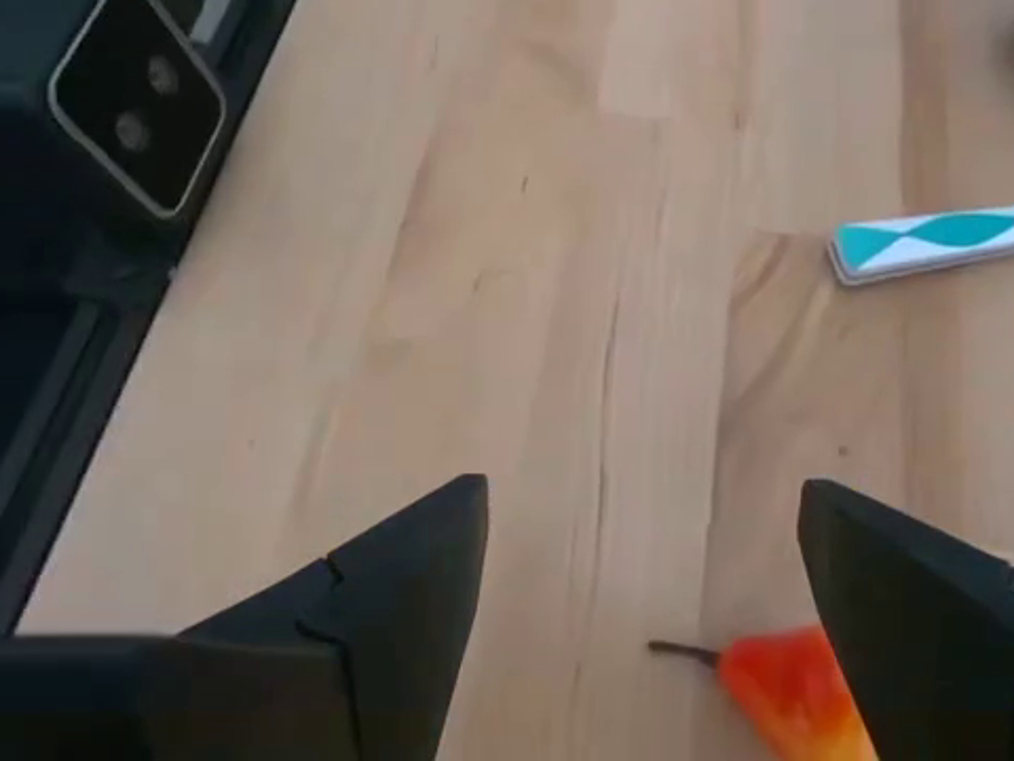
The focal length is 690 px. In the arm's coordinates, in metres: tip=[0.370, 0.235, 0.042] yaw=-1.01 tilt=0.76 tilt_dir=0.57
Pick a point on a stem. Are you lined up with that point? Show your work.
Stem: pixel (689, 652)
Going straight down, the gripper lands at: (641, 554)
Gap right in the picture ≈ 0.010 m
Gap up in the picture ≈ -0.020 m
Picture right, in the arm's axes = (cos(yaw), sin(yaw)) = (cos(-1.01), sin(-1.01)) = (0.532, -0.847)
Picture up, in the arm's axes = (-sin(yaw), cos(yaw)) = (0.847, 0.532)
Move = gap right × picture right + gap up × picture up = 0.010 × (0.532, -0.847) + (-0.020) × (0.847, 0.532) = (-0.012, -0.019) m
New position = tip + move = (0.370, 0.235) + (-0.012, -0.019) = (0.358, 0.216) m
Distance to move = √((-0.012)² + (-0.019)²) = 0.022 m
Lined up (within 0.02 m)? 0.022 ≥ 0.02, so no
